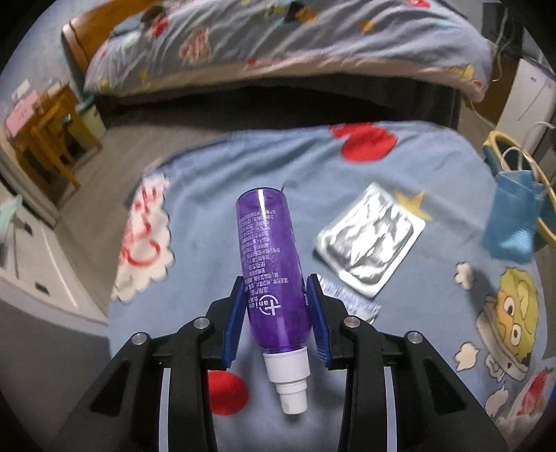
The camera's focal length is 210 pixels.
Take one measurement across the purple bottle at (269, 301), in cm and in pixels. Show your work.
Actual size ≈ 3.1 cm
Edges: (247, 305), (305, 296)
Apparent size = √((305 − 247)² + (305 − 296)²) = 59 px
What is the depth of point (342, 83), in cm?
43.8
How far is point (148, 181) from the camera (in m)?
0.232
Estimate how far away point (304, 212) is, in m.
0.195
